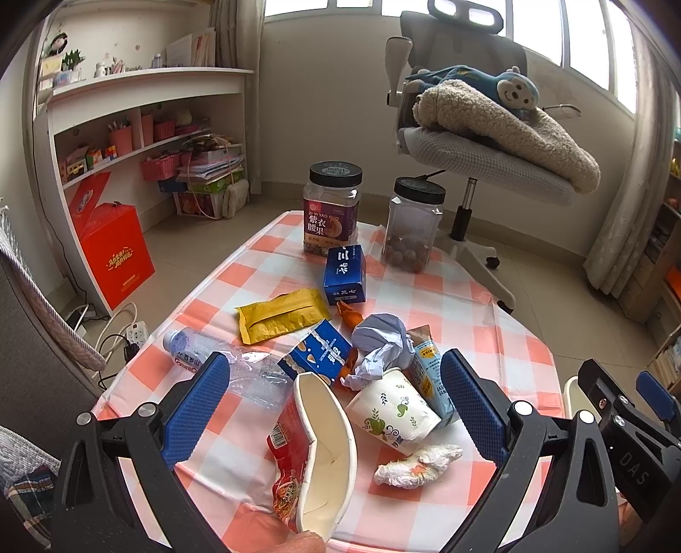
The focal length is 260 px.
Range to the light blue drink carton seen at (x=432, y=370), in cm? Somewhere near 25.7 cm.
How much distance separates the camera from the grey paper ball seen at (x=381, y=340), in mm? About 278 mm from the camera.
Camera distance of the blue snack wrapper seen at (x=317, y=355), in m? It's roughly 0.275 m from the lens.
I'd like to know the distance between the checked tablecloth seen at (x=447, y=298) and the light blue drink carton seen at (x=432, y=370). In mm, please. 207 mm
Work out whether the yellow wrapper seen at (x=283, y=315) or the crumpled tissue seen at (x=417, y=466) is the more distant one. The yellow wrapper is deeper.
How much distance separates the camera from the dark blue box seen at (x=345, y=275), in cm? I'd say 39.5 cm.
